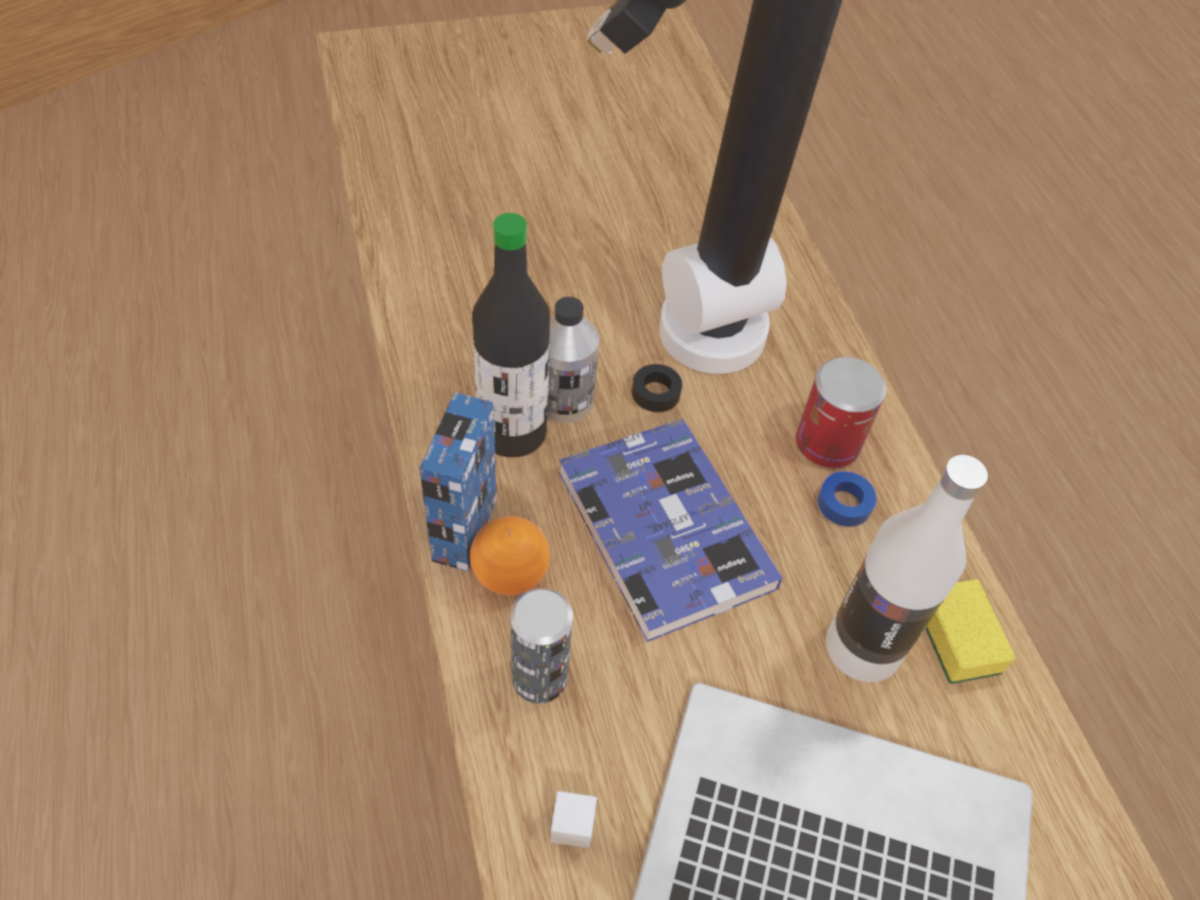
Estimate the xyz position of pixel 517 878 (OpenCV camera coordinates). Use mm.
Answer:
(-70, 363, 898)

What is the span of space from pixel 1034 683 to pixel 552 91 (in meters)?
1.034

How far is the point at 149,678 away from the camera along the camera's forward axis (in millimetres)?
1731

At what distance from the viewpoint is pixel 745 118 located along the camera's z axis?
3.219ft

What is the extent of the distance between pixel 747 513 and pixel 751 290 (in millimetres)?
247

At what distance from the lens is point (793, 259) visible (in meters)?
1.366

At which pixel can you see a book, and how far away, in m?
(668, 528), 1.085 m

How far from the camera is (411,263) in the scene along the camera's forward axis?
52.02 inches

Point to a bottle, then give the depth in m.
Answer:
(512, 344), 1.007 m

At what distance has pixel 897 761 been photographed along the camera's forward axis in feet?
3.169

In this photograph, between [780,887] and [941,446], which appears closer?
[780,887]

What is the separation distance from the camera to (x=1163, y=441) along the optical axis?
2153 mm

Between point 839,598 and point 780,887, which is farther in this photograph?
point 839,598

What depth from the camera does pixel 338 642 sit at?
1788 millimetres

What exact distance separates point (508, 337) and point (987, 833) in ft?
2.034

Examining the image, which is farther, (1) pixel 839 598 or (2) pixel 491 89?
(2) pixel 491 89

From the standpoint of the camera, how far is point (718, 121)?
5.008 ft

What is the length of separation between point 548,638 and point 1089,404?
1707 millimetres

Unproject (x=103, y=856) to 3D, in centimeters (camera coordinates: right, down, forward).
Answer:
(-73.3, 60.1, 156.5)
